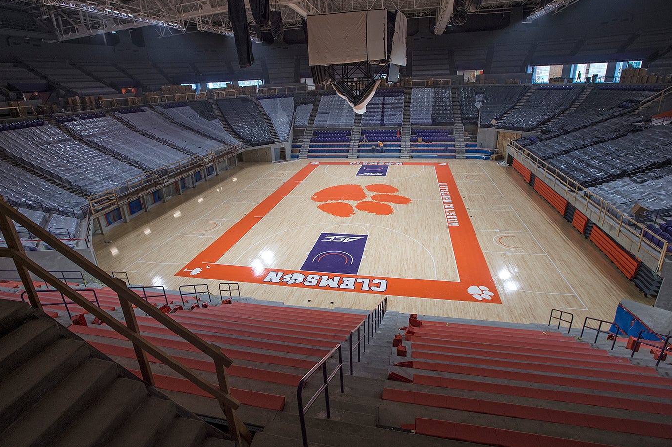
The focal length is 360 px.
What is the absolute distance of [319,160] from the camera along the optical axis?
84.3ft

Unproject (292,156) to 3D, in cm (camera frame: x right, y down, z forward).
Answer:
(-324, -499, 2691)

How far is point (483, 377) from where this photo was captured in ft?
13.8

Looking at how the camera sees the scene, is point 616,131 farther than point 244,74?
No

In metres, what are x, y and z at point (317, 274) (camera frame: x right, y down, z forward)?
(-0.57, 1.52, 10.88)

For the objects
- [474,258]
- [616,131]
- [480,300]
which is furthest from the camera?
[616,131]

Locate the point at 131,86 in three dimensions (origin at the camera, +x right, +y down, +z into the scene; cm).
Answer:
(-1748, -1174, 3054)

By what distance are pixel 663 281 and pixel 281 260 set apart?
967 cm

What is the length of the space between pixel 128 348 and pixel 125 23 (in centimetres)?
2511

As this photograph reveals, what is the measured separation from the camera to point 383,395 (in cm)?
340

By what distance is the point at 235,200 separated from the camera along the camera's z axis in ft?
58.6

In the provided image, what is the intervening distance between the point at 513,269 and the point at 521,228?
135 inches

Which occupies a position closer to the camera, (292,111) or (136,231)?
(136,231)

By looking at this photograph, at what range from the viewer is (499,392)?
371 cm

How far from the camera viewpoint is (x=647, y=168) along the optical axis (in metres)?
13.2

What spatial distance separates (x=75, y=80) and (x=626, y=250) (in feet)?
110

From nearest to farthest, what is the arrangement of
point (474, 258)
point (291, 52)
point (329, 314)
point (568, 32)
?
point (329, 314), point (474, 258), point (568, 32), point (291, 52)

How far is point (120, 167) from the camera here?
1681cm

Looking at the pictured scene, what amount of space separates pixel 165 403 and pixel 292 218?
12.9 meters

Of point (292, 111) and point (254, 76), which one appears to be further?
point (254, 76)

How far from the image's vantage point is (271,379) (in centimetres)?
354

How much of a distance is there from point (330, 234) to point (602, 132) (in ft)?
47.9

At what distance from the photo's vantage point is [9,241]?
2363mm
